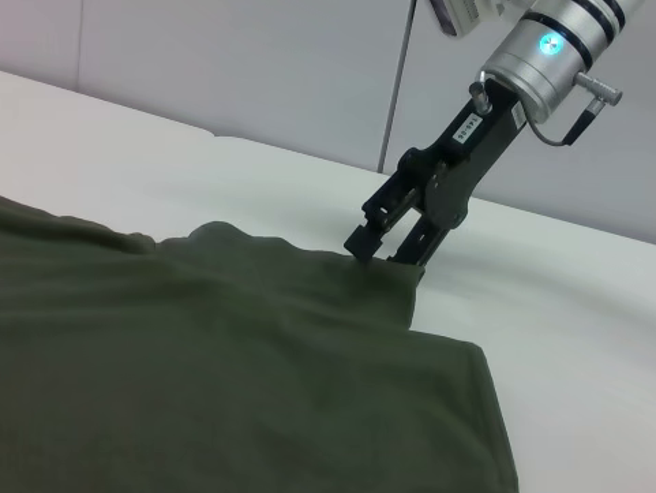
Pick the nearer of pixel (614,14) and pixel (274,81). Pixel (614,14) sits closer.
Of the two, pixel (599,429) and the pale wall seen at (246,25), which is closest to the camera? That would be pixel (599,429).
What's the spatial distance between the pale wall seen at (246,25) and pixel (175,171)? Approximately 8.0 inches.
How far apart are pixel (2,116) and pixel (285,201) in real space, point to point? Roughly 11.9 inches.
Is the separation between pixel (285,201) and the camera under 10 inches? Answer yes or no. no
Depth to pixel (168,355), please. Its depth is about 16.9 inches.
